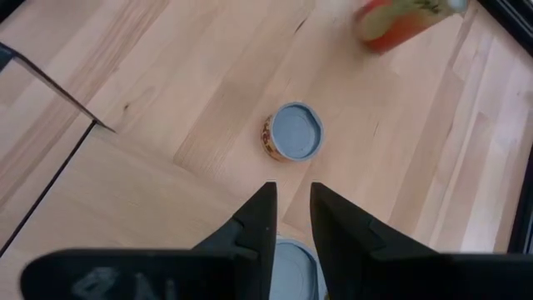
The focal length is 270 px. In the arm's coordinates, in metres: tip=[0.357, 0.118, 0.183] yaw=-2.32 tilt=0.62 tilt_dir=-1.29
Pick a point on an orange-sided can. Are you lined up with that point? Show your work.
Orange-sided can: at (391, 20)
Going straight down, the gripper lands at: (223, 194)
Gap right in the image ≈ 0.196 m
Gap up in the image ≈ 0.208 m
Image right, in the arm's axes = (cos(yaw), sin(yaw)) = (cos(-2.32), sin(-2.32)) = (-0.681, -0.732)
Image up, in the arm's axes = (-sin(yaw), cos(yaw)) = (0.732, -0.681)
Move = gap right × image right + gap up × image up = 0.196 × (-0.681, -0.732) + 0.208 × (0.732, -0.681) = (0.019, -0.285) m
New position = tip + move = (0.357, 0.118) + (0.019, -0.285) = (0.376, -0.167) m
Distance to move = √(0.019² + (-0.285)²) = 0.286 m
Lined up (within 0.02 m)? 0.286 ≥ 0.02, so no
